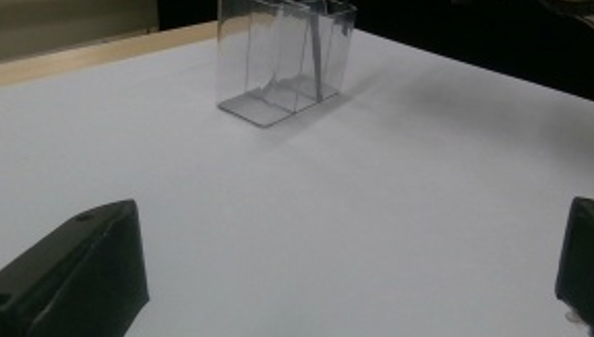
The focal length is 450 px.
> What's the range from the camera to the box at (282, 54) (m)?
0.356 metres.
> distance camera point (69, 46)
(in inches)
62.9 inches.
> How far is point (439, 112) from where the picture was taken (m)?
0.457 metres.
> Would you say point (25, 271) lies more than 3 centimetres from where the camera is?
Yes.
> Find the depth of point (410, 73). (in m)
0.545 metres.
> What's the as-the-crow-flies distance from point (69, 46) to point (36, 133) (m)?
1.460 metres.
